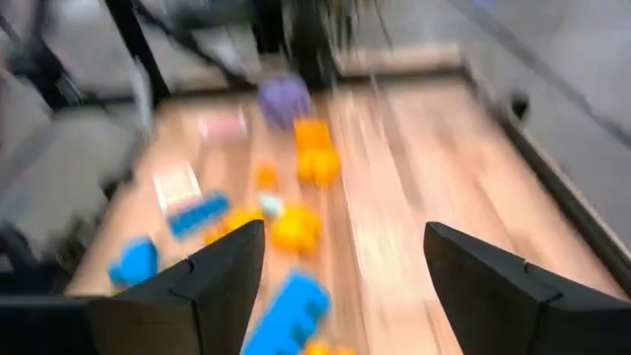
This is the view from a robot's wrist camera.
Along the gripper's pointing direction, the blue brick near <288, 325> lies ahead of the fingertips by 7.3 in.
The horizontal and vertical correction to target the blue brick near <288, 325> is 1.6 in to the left and 8.9 in down.
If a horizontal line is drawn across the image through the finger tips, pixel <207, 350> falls below it.
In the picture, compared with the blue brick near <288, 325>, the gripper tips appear higher.
